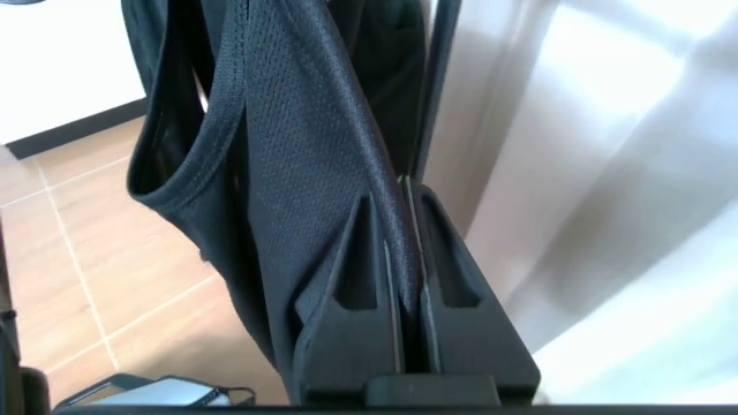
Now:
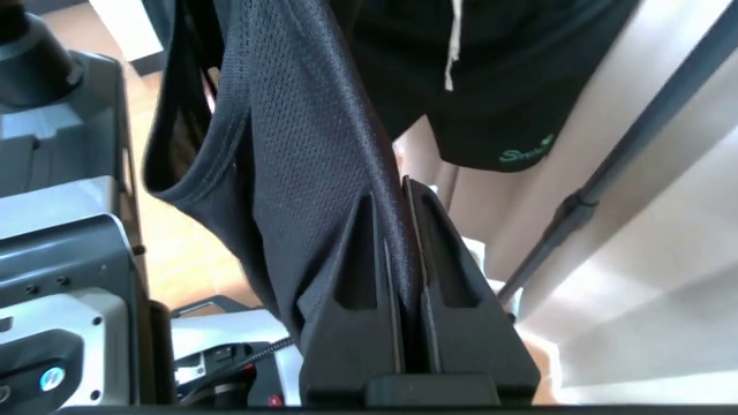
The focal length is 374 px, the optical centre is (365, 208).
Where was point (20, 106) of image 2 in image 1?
out of view
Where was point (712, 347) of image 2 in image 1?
[550, 327]
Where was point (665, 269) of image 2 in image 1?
[510, 271]
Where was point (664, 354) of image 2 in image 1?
[527, 344]
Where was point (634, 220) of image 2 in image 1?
[479, 235]
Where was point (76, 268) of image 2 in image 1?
out of view
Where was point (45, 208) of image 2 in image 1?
out of view
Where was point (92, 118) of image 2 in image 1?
out of view
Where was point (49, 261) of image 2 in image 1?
out of view
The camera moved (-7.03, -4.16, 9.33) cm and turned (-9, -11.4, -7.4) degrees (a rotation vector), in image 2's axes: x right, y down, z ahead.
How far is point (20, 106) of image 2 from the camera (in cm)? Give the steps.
Match in image 1: out of view, so can't triangulate
Estimated depth ≈ 41.0 cm
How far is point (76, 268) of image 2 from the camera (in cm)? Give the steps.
Match in image 1: out of view, so can't triangulate
Estimated depth ≈ 35.8 cm
